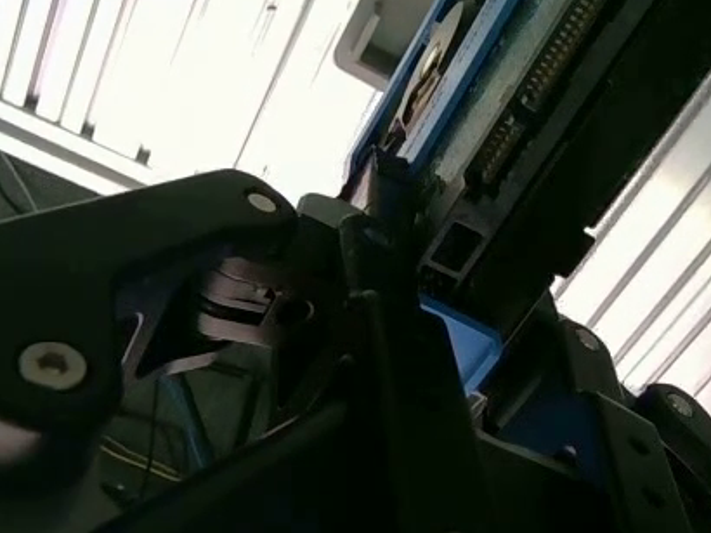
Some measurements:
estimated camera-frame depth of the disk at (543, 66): 11 cm.
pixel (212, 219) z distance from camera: 10 cm.
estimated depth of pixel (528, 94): 11 cm.
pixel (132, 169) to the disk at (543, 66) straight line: 43 cm.
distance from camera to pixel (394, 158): 16 cm.
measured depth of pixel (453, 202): 12 cm.
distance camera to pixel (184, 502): 7 cm.
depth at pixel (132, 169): 49 cm.
